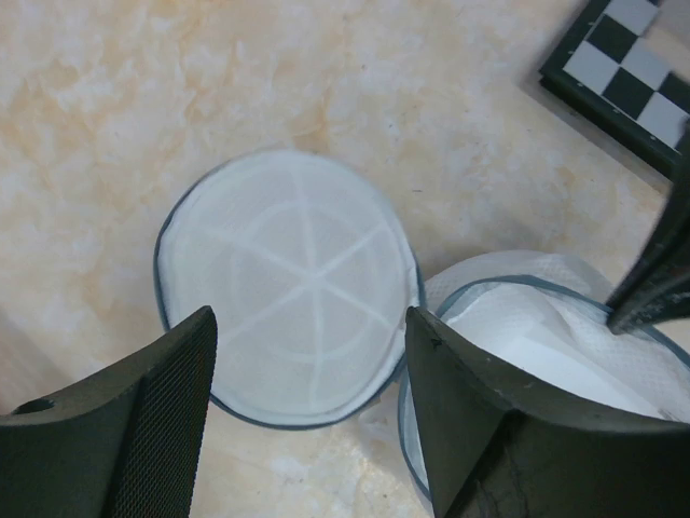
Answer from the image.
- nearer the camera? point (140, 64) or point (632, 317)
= point (632, 317)
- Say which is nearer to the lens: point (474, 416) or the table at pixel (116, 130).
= point (474, 416)
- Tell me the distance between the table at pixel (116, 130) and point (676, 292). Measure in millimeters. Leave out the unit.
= 365
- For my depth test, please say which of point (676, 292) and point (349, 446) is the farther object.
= point (349, 446)
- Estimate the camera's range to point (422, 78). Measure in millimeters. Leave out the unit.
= 385
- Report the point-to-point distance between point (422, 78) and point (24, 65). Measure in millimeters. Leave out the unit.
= 308
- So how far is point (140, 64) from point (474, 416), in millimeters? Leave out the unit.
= 362
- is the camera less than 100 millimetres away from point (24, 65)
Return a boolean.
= false
